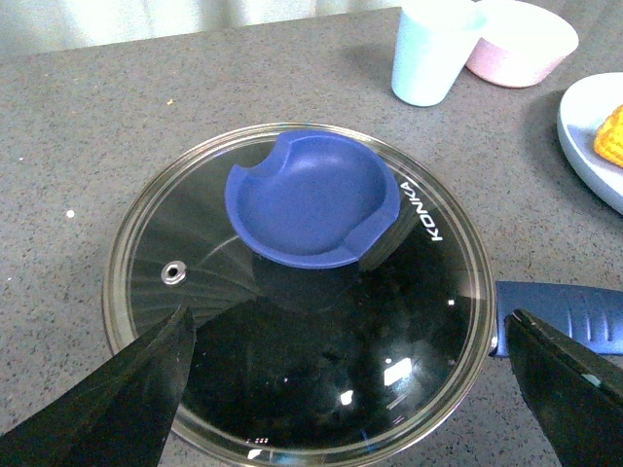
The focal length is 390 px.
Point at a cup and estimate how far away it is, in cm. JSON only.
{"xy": [453, 38], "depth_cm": 31.8}
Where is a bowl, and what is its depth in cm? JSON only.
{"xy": [527, 39], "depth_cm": 45.5}
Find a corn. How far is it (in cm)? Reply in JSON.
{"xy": [608, 140], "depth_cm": 33.3}
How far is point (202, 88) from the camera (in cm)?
37.8
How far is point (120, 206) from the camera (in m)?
0.287
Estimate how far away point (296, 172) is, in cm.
15.3
